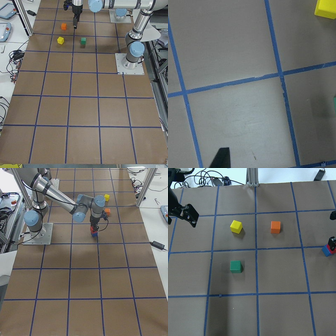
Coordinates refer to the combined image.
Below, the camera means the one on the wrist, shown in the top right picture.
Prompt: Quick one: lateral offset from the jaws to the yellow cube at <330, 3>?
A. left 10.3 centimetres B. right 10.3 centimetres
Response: B

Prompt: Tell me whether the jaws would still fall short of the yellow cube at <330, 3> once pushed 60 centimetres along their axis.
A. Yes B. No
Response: B

